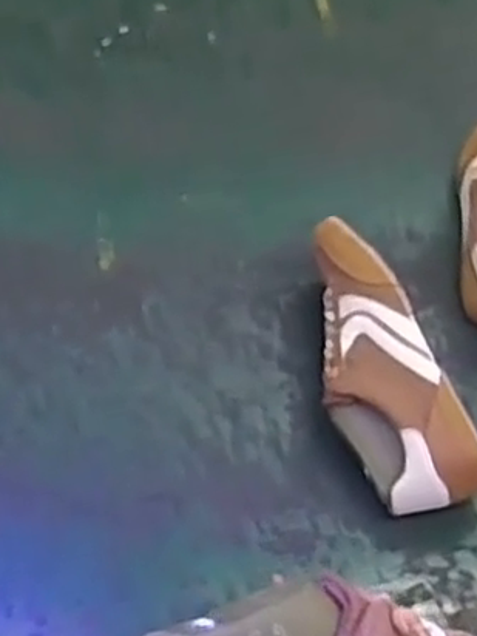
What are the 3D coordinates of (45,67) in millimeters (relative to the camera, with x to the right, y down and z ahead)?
(-201, -261, 974)

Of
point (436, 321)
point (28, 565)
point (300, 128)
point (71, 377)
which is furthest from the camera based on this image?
point (300, 128)

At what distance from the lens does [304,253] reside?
880mm

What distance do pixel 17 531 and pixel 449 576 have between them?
0.307 meters

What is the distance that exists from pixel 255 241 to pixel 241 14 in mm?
335

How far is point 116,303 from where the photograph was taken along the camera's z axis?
816mm

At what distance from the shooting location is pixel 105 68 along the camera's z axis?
99.1 centimetres

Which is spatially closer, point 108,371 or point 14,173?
point 108,371

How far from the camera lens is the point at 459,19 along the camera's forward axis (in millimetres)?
1135

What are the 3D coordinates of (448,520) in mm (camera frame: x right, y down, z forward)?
(156, 149, 743)

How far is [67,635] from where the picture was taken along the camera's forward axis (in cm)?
65.1

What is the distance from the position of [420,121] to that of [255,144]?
0.619 ft

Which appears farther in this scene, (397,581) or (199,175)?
(199,175)

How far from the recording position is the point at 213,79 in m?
1.009

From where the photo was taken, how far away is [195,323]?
0.822 metres

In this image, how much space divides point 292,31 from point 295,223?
0.293 metres

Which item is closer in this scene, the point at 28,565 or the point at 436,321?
the point at 28,565

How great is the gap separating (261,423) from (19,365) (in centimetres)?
19.9

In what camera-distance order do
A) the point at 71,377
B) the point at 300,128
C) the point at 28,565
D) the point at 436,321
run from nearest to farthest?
the point at 28,565 < the point at 71,377 < the point at 436,321 < the point at 300,128

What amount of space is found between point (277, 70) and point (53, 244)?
35.2 centimetres

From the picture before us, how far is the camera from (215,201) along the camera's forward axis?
911mm

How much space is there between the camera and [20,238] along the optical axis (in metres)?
0.836

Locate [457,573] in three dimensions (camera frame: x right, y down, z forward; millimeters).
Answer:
(155, 179, 713)
